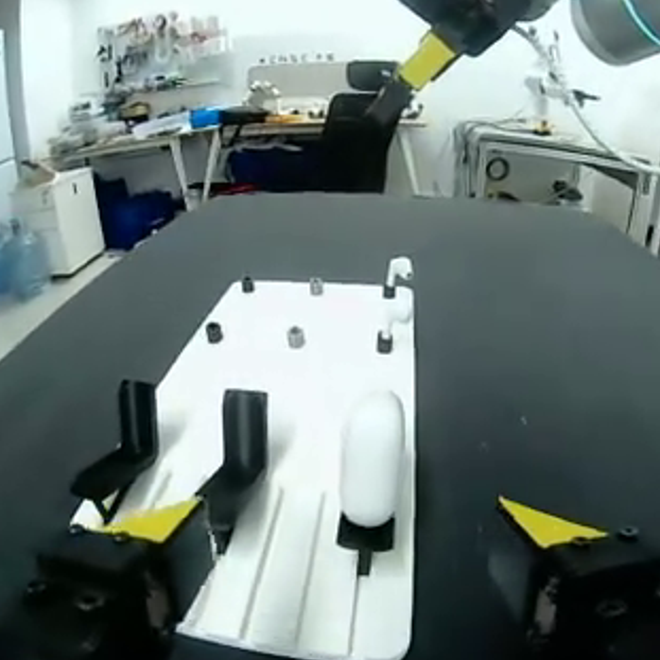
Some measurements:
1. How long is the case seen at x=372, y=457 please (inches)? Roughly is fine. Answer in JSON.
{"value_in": 2}
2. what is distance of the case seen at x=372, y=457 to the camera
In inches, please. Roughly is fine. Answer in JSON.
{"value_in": 6}
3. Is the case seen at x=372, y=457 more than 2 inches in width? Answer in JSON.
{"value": false}
